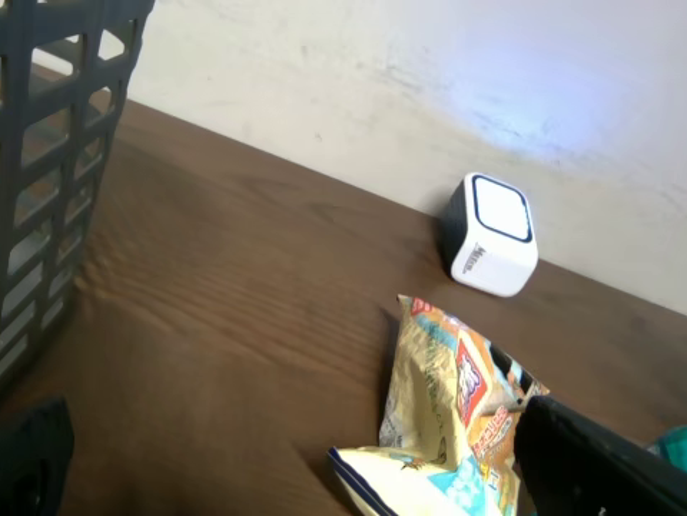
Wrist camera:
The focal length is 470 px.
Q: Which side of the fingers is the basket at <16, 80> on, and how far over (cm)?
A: Left 7.0 centimeters.
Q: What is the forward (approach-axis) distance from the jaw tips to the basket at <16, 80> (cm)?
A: About 5.5 centimeters.
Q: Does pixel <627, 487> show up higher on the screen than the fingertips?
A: No.
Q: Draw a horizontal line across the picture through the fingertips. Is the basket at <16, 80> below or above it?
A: Above.
